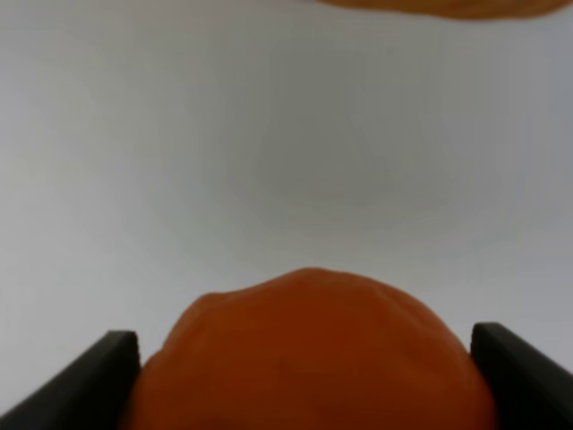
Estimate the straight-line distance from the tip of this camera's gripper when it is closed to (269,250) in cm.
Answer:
10.0

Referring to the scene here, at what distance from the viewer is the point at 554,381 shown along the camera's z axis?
0.094 m

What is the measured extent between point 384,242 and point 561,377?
0.126m

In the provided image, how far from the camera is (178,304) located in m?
0.221

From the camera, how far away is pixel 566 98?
8.11 inches

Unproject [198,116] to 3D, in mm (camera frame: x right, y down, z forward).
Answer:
(-33, -38, 205)

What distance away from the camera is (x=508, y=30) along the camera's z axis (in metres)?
0.200

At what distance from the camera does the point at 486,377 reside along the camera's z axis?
0.398 feet

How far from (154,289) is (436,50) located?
0.143 meters

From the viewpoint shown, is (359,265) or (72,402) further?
(359,265)

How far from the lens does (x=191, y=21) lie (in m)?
0.197

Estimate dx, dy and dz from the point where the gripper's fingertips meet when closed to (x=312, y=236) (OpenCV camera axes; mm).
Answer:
(7, -24, 97)

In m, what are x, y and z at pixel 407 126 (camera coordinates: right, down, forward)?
(0.047, -0.035, 0.207)

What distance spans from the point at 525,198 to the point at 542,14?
0.068 meters

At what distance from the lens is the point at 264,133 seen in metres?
0.207

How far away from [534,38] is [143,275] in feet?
0.572

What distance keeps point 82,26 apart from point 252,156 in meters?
0.076

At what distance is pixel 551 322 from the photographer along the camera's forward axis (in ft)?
0.740

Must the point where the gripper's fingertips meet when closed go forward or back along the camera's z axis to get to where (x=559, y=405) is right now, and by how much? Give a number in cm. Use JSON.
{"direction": "back", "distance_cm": 2.7}

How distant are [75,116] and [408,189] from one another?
130mm

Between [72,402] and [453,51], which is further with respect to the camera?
[453,51]

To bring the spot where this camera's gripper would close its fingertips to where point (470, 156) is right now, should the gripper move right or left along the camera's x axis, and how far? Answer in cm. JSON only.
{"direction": "right", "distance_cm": 6.7}

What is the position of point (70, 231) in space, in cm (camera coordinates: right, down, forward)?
(-8.4, 0.5, 21.3)

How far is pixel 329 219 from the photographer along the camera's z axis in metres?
0.215
